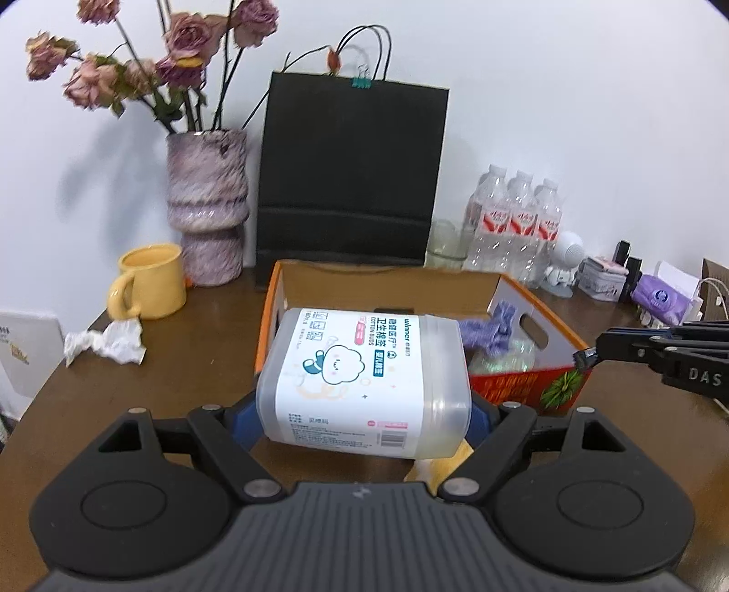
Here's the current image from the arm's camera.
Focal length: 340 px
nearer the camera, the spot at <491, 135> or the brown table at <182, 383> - the brown table at <182, 383>
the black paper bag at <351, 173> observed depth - 45.5 cm
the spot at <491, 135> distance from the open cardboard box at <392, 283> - 35.8 cm
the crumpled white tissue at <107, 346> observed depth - 31.7 cm
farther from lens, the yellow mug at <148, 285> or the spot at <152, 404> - the yellow mug at <148, 285>
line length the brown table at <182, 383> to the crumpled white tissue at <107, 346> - 11.8 cm
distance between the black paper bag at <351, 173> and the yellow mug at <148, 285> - 31.7 cm
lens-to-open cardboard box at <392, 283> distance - 46.7 cm
